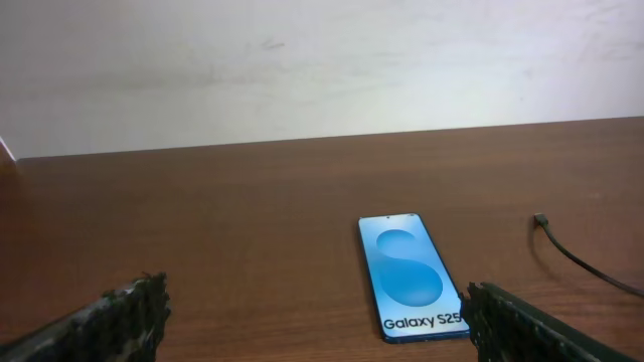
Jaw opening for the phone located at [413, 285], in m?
0.075m
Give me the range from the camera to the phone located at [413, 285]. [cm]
30.2cm
